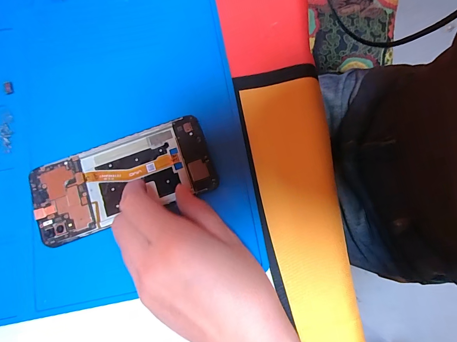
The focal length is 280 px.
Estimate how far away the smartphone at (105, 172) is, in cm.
23.9
